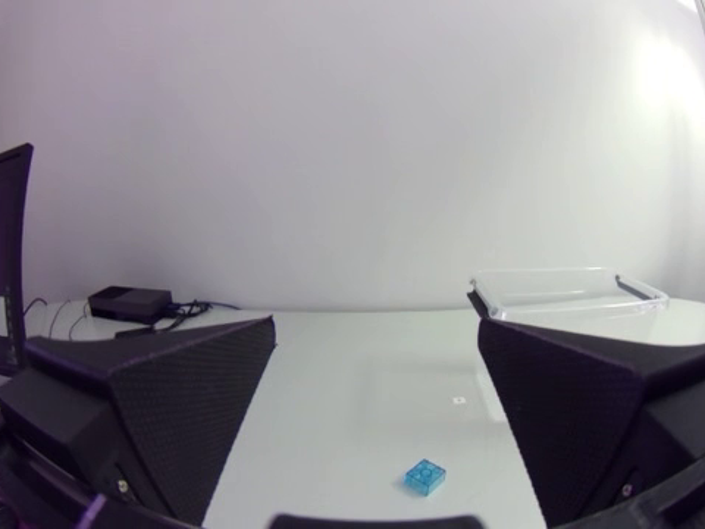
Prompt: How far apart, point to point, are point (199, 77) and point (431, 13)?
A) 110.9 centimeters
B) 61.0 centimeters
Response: B)

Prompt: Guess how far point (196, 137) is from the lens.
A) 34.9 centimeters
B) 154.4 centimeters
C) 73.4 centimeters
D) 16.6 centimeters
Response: C)

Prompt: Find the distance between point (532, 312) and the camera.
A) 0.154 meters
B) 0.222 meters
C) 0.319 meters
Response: C)

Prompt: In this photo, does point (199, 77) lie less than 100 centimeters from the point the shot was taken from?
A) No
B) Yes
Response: B)

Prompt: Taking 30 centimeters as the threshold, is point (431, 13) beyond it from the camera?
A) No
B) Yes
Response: B)

